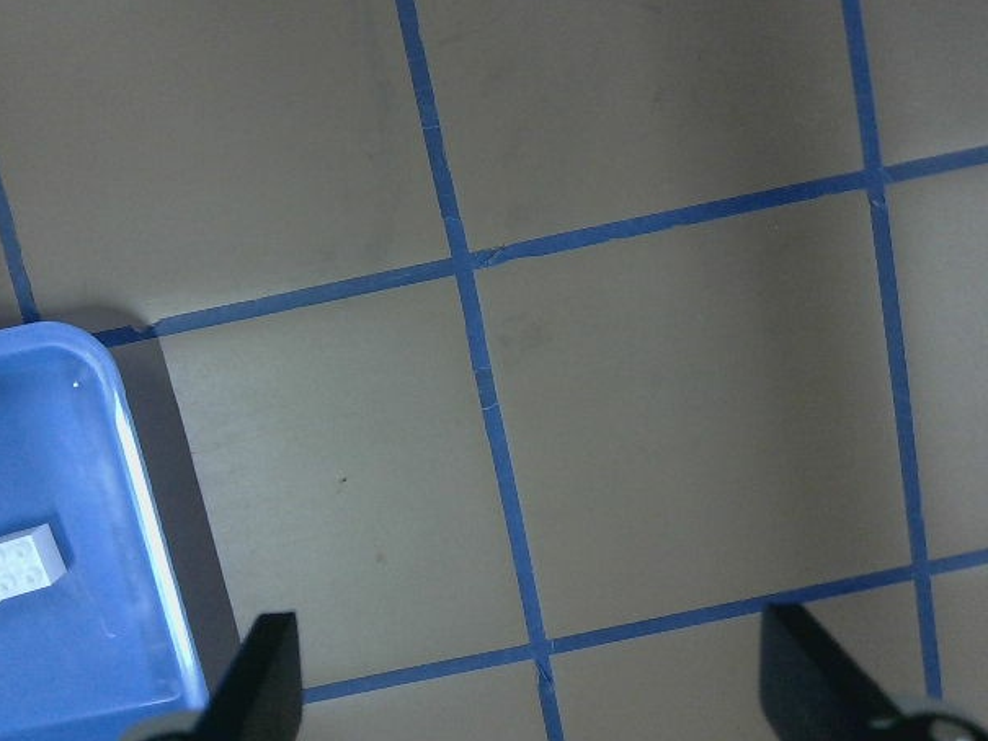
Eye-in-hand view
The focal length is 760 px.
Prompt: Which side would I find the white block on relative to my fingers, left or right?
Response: left

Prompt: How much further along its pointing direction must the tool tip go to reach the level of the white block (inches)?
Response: 10.1 inches

